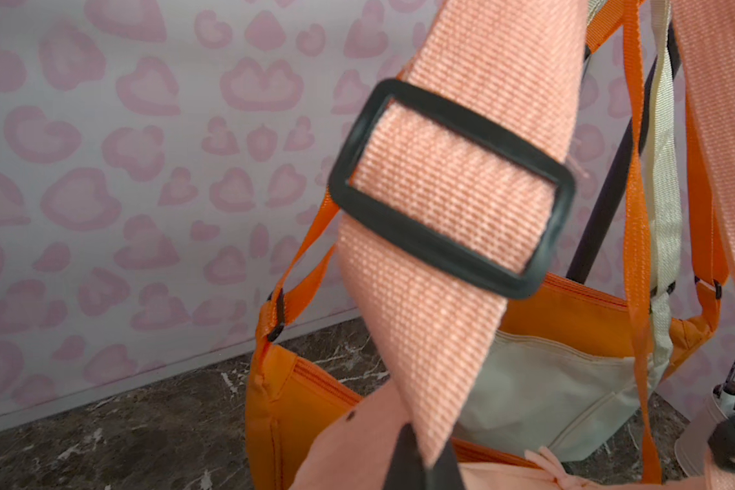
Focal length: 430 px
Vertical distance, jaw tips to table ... 0.43 meters
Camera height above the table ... 0.52 meters
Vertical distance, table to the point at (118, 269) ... 0.15 meters
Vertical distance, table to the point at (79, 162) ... 0.28 meters
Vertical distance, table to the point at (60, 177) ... 0.27 meters
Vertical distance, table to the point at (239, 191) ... 0.23 meters
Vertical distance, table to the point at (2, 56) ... 0.39 meters
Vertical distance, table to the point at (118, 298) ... 0.11 meters
